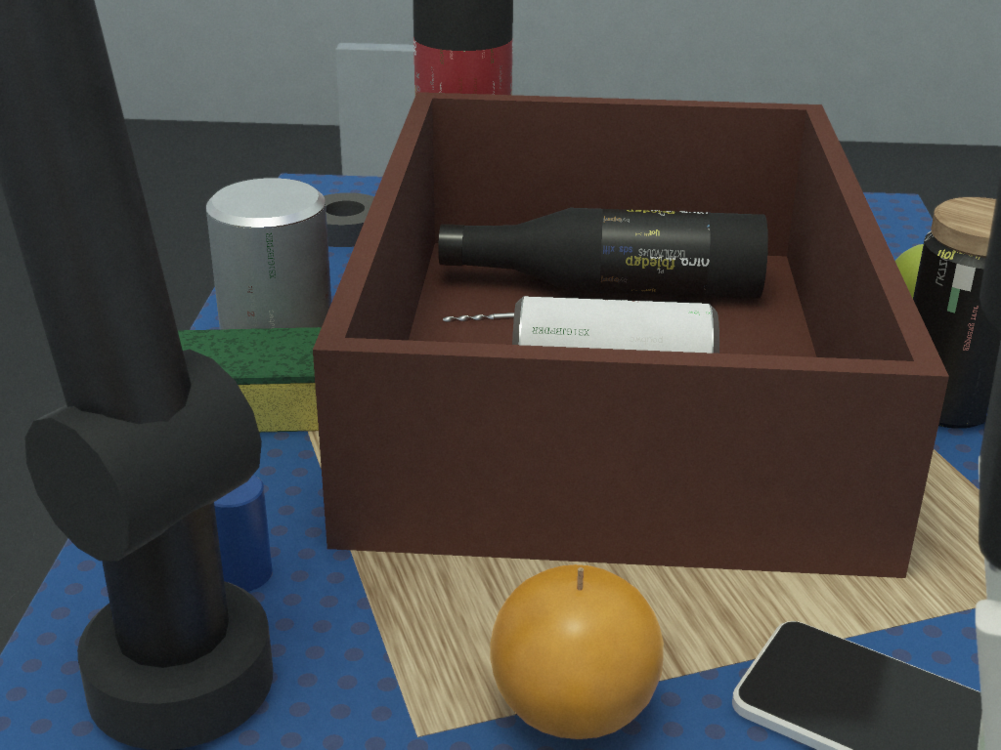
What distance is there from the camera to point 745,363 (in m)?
0.606

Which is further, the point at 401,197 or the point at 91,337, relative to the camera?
the point at 401,197

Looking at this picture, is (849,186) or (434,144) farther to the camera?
(434,144)

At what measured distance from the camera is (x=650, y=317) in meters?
0.760

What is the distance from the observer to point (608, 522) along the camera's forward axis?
653mm

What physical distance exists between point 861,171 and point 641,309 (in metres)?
3.226

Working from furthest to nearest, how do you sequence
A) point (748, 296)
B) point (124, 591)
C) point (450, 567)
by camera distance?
point (748, 296) → point (450, 567) → point (124, 591)

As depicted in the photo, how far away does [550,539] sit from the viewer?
0.661 m

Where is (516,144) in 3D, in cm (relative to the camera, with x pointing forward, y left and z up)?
(96.0, -1.2, 17.3)

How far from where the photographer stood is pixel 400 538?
2.189 feet

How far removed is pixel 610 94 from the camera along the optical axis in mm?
3987

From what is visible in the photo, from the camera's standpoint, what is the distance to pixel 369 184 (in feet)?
3.678

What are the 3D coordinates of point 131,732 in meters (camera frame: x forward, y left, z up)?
(0.544, 0.157, -0.152)

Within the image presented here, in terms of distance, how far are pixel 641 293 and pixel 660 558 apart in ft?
0.990

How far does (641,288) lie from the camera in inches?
35.83

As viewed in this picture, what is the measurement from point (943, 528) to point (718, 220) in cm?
29.5

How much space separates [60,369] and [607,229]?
1.595ft
